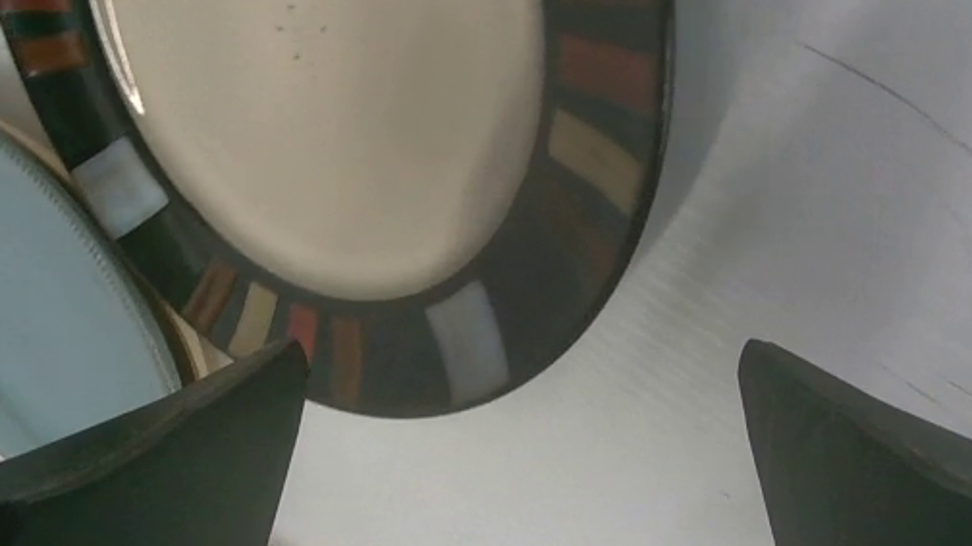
How far should the hand move laterally to line up with the dark teal plate seen at <448, 348>? Answer in m. Leave out the unit. Use signs: + is right.
-0.019
How far forward of the tool tip is the dark teal plate seen at <448, 348>, along the tool axis? Answer in m. Leave out the unit.
0.030
